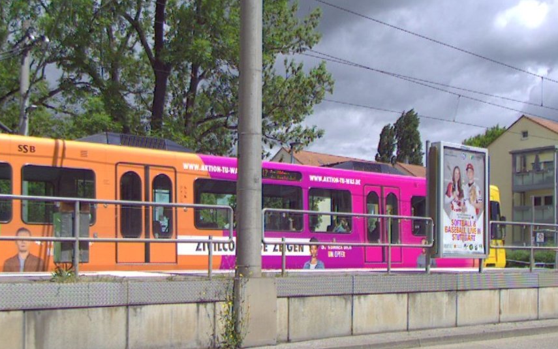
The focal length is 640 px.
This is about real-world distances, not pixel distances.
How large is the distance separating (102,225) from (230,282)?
5.62 m

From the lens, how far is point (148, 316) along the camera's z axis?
7.34 m

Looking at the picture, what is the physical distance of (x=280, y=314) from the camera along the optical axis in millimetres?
8624

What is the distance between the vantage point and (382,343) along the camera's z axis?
352 inches

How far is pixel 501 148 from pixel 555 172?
5.46 m

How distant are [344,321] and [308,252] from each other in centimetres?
696

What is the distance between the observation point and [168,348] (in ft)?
24.4

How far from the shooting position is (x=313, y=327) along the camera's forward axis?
29.5 feet

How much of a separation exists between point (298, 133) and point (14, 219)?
17535mm

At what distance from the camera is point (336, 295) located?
30.6ft

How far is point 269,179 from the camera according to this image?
1560 cm

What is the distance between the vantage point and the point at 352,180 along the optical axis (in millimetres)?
17538

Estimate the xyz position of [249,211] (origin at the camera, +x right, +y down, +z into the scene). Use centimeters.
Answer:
(-39, 45, 830)

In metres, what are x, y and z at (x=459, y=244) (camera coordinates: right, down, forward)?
(3.07, 1.18, 11.30)

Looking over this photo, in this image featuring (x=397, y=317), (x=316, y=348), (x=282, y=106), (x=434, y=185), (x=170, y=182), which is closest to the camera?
(x=316, y=348)

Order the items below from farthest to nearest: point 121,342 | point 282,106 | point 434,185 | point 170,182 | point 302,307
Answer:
1. point 282,106
2. point 170,182
3. point 434,185
4. point 302,307
5. point 121,342

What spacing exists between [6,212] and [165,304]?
19.2ft

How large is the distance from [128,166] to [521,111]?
4662 centimetres

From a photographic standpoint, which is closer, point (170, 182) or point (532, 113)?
point (170, 182)

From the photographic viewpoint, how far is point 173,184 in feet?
46.2

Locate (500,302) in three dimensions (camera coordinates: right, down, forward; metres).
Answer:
(3.93, 2.21, 11.73)

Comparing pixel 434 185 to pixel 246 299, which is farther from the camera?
pixel 434 185

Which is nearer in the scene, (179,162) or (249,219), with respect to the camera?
(249,219)
